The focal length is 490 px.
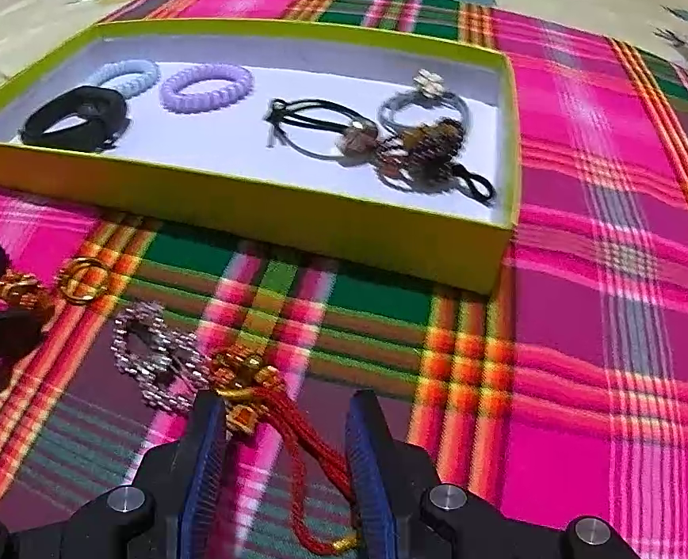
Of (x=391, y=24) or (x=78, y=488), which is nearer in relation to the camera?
(x=78, y=488)

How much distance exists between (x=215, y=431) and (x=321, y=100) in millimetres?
198

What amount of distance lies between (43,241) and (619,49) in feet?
1.517

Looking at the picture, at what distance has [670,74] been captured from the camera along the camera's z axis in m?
0.334

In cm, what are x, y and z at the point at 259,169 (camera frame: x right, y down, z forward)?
(-3.8, -5.0, 21.5)

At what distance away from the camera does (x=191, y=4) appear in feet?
1.262

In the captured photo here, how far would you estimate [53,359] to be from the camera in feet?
0.488

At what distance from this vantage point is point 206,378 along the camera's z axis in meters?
0.141

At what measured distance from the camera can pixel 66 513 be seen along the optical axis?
114mm

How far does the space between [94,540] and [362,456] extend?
5.7cm

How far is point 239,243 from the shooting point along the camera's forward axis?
188 mm

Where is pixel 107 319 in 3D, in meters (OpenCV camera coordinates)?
(-0.085, 0.015, 0.162)

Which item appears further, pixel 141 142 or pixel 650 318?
pixel 141 142

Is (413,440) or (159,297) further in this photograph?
(159,297)

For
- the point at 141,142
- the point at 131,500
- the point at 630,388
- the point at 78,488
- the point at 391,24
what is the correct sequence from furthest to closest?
the point at 391,24 > the point at 141,142 > the point at 630,388 > the point at 78,488 > the point at 131,500

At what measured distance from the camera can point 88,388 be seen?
0.469 ft

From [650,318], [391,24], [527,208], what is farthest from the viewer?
[391,24]

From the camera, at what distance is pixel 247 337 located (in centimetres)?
16.0

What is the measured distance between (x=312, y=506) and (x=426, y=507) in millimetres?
57

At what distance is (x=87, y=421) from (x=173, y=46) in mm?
255

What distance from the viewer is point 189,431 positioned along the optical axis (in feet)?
0.320

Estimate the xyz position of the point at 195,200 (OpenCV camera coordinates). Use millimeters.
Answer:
(-56, -30, 177)

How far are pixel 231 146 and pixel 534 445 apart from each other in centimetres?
18.4
